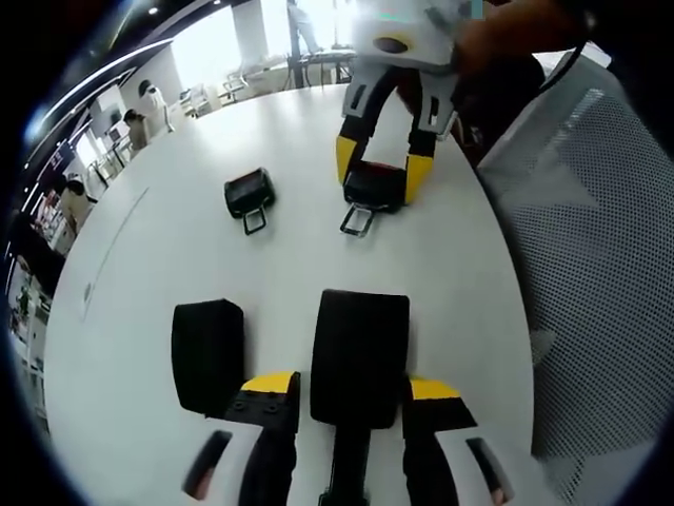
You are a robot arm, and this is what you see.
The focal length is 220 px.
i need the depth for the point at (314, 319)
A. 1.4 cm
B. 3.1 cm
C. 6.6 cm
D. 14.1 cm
D
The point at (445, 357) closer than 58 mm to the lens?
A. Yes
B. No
B
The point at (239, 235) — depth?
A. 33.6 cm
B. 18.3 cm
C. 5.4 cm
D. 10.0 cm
B
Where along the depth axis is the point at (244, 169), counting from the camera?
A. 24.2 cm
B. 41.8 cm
A
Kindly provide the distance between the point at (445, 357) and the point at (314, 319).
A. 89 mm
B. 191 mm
A
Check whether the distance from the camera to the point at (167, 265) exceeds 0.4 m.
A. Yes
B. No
B
